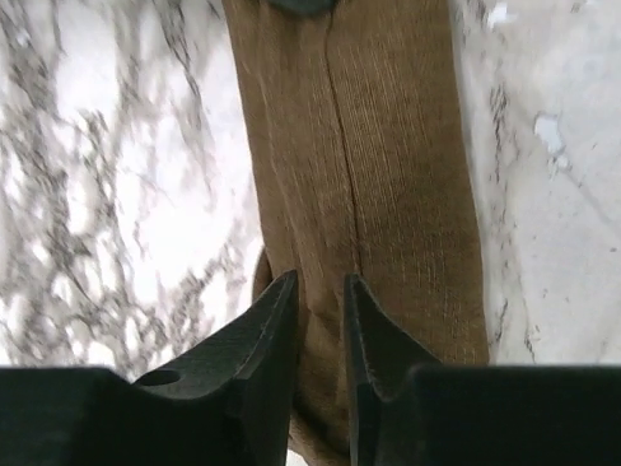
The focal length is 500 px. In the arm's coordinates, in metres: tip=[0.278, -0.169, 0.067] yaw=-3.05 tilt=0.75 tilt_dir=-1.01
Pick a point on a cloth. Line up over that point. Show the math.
Cloth: at (348, 89)
Going straight down, the gripper lands at: (355, 260)
Offset right in the image ≈ -0.005 m
Offset up in the image ≈ 0.059 m
Image right, in the arm's axes = (cos(yaw), sin(yaw)) = (cos(-3.05), sin(-3.05)) = (-0.996, -0.091)
Image up, in the arm's axes = (-sin(yaw), cos(yaw)) = (0.091, -0.996)
Move = offset right × image right + offset up × image up = -0.005 × (-0.996, -0.091) + 0.059 × (0.091, -0.996) = (0.010, -0.058) m
New position = tip + move = (0.278, -0.169) + (0.010, -0.058) = (0.288, -0.227) m
Length of the move = √(0.010² + (-0.058)²) = 0.059 m
Lined up already (within 0.02 m)? 0.059 ≥ 0.02, so no
